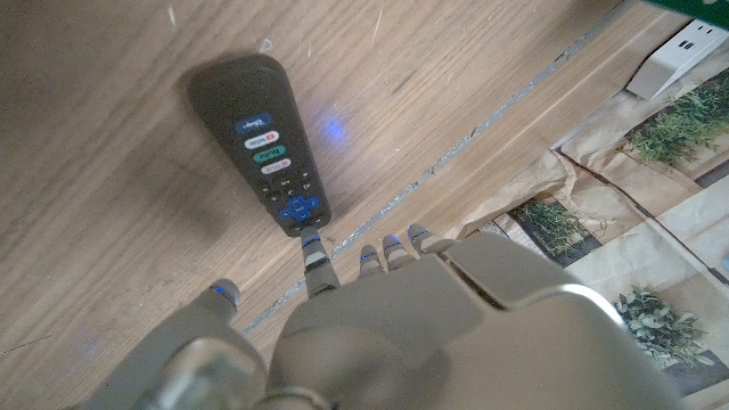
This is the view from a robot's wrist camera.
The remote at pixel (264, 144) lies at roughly 13.2 cm from the camera.
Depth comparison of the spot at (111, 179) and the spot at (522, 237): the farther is the spot at (522, 237).
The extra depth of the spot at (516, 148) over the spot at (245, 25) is 28.7 cm.
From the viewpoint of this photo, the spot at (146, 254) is 16.4 cm away.
